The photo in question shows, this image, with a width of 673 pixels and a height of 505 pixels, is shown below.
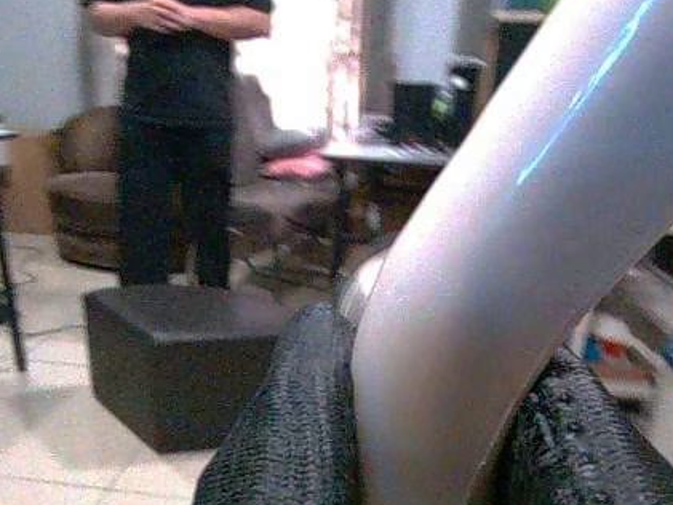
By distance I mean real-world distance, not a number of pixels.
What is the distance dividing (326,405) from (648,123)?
1.74 inches

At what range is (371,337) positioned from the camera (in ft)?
0.246

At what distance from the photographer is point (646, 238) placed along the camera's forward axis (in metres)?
0.070

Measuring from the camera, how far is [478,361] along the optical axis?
2.62 inches

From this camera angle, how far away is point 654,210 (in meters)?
0.066

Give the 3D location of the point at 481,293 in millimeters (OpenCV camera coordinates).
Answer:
(15, 4, 66)

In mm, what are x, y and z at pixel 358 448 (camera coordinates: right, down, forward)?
(3, 23, 73)

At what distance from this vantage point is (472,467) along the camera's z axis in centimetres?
7.0

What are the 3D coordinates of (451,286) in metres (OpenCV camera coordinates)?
(0.012, 0.004, 0.068)

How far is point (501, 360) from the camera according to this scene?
66 millimetres

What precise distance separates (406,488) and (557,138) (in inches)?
1.63

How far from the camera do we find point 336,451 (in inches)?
2.52

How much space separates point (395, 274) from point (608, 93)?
0.095ft

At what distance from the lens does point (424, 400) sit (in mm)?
69

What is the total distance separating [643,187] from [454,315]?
0.076 feet

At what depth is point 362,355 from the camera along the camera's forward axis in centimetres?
7.6
